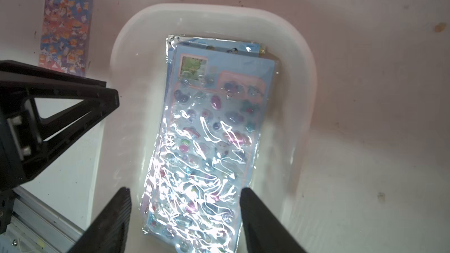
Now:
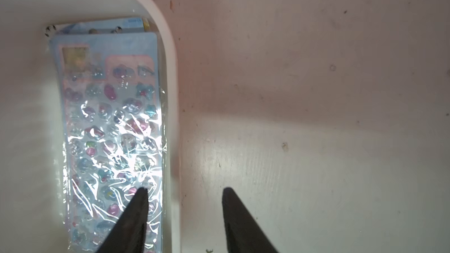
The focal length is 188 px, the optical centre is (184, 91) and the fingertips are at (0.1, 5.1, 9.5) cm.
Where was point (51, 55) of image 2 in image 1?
[168, 60]
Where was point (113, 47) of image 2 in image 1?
[230, 65]
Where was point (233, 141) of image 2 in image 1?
[322, 176]
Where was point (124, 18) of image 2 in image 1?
[242, 42]
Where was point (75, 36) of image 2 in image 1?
[197, 49]
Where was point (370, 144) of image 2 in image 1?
out of view
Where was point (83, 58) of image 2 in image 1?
[198, 68]
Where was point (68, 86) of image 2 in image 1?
[179, 88]
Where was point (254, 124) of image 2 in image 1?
[350, 165]
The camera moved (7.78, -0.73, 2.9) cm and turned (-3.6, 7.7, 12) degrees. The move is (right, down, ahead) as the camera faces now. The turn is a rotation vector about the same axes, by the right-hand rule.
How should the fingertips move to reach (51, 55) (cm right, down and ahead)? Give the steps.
In image 1: (168, 60)
Lens distortion: small
Without the rotation = (168, 60) rotated by (3.6, -7.7, -12) degrees = (134, 54)
Shift in x = 134 - 51 = 83 px
Pixels from centre = 134 - 184 = -50 px
Depth = (focal length × move right - pixels from centre × move ahead) / shift = (188 × 7.78 - (-50) × 2.9) / 83 = (1462.64 - (-145)) / 83 = 1607.64 / 83 = 19.4 cm
Right of the camera ≈ -13.7 cm
Down from the camera ≈ -3.4 cm
From the fingertips = (right, down, depth) - fingertips = (-13.7, -3.4, 19.4) - (0.1, 5.1, 9.5) = (-13.8, -8.5, 9.9) cm
Is that point where the fingertips would close? no
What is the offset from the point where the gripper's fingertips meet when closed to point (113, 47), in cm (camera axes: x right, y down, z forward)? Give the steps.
In image 1: (230, 65)
Lens distortion: small
Without the rotation = (230, 65) rotated by (3.6, -7.7, -12) degrees = (197, 47)
Shift in x = 197 - 113 = 84 px
Pixels from centre = 197 - 184 = 13 px
Depth = (focal length × move right - pixels from centre × move ahead) / shift = (188 × 7.78 - 13 × 2.9) / 84 = (1462.64 - 37.7) / 84 = 1424.94 / 84 = 17.0 cm
Right of the camera ≈ -6.3 cm
Down from the camera ≈ -3.6 cm
From the fingertips = (right, down, depth) - fingertips = (-6.3, -3.6, 17.0) - (0.1, 5.1, 9.5) = (-6.4, -8.7, 7.5) cm
Is that point where the fingertips would close? no
